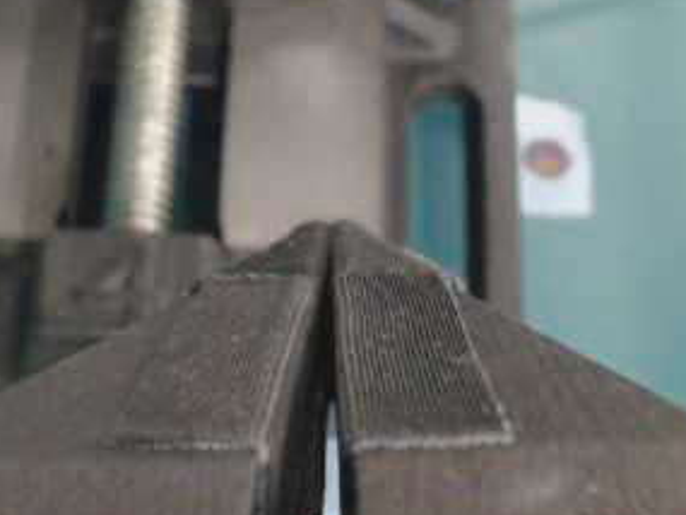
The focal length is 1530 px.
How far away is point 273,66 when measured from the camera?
313 millimetres

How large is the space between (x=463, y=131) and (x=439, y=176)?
0.51 inches

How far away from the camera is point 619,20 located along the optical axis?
35.8cm

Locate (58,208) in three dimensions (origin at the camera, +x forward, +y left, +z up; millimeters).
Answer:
(296, 55, 10)

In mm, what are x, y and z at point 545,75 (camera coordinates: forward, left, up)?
(350, -47, 42)

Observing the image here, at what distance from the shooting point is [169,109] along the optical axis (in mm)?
296

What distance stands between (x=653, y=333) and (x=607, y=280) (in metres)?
0.015

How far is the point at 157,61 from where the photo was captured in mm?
299

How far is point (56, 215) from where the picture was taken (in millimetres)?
295

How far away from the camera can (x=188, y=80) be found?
12.69 inches

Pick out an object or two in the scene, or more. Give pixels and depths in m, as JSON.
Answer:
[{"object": "vise screw", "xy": [143, 104], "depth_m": 0.293}]

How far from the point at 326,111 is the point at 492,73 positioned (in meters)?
0.046

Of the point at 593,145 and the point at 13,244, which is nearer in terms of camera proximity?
the point at 13,244

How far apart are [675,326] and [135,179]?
120 millimetres

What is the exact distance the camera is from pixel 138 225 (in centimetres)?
28.0

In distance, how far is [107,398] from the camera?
0.324 feet
